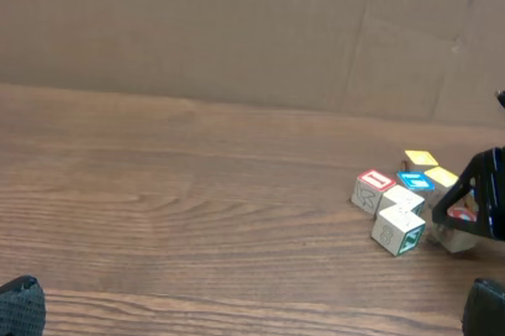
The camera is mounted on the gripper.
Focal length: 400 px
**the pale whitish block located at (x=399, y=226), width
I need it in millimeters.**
Edge to edge, the pale whitish block located at (x=399, y=226) spans 41 millimeters.

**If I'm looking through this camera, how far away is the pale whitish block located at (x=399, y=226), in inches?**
The pale whitish block located at (x=399, y=226) appears at a camera distance of 14 inches.

